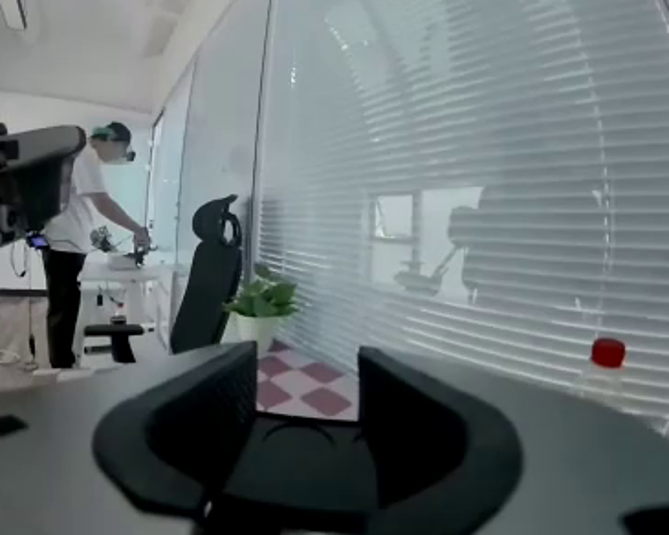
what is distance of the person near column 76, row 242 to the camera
about 110.9 centimeters
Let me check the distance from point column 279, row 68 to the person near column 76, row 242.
about 135.5 centimeters
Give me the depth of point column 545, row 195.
about 36.0 centimeters
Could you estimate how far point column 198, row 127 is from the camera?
about 141.6 centimeters
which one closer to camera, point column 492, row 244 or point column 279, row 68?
point column 492, row 244
